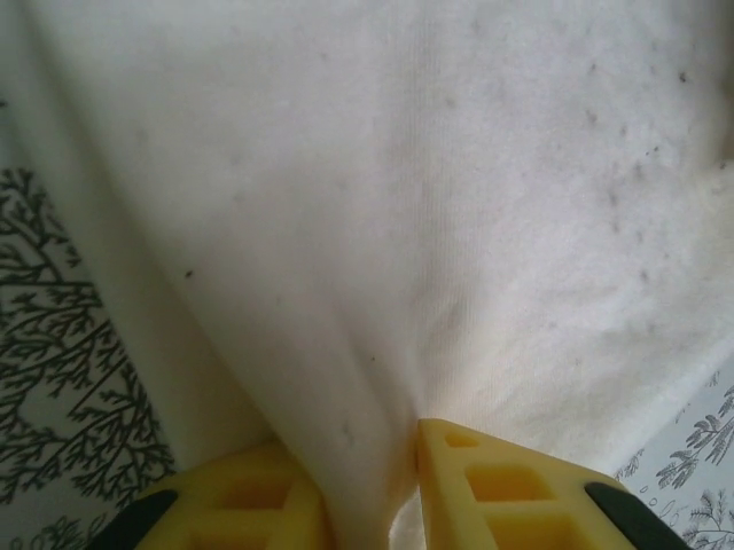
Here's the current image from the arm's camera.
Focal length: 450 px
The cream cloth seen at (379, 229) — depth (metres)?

Approx. 0.08 m

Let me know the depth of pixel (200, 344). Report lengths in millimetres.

Approx. 73 mm

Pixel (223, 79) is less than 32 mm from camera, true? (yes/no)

No

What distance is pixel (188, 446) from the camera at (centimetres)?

Approx. 8 cm

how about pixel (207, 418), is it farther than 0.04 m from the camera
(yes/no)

Yes

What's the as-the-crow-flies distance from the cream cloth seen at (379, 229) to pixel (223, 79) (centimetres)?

Approx. 4 cm

